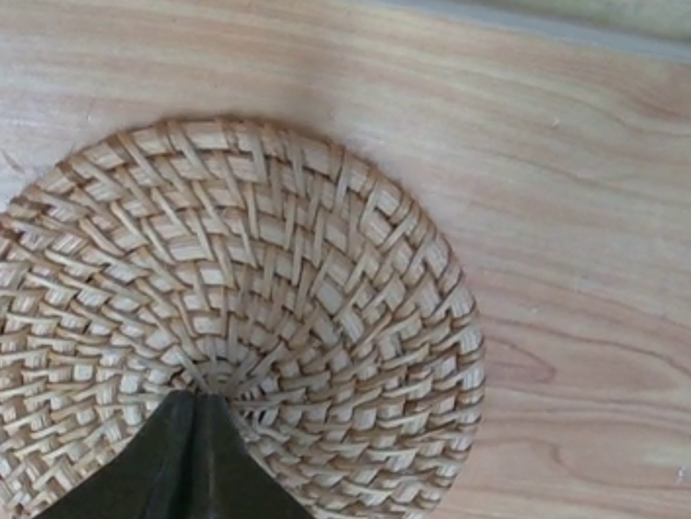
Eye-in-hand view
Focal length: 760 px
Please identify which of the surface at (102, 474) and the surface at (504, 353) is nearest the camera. the surface at (102, 474)
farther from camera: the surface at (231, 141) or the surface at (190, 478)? the surface at (231, 141)
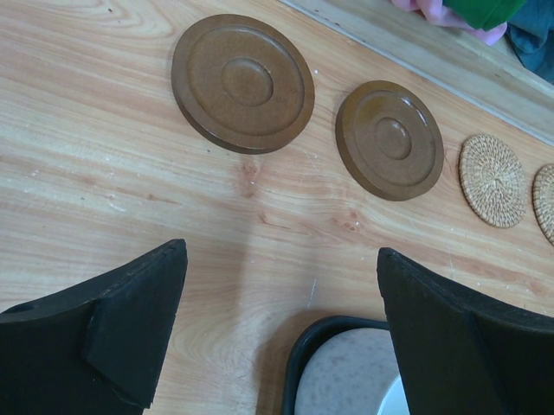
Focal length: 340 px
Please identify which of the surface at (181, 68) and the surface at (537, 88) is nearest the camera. the surface at (181, 68)
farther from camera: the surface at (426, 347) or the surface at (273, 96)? the surface at (273, 96)
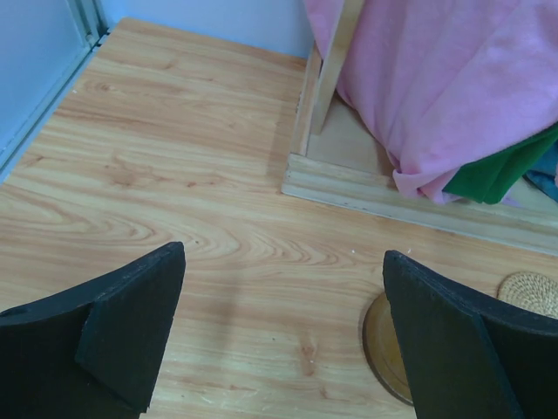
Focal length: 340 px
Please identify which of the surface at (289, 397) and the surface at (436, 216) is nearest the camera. the surface at (289, 397)
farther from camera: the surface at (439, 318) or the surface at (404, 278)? the surface at (404, 278)
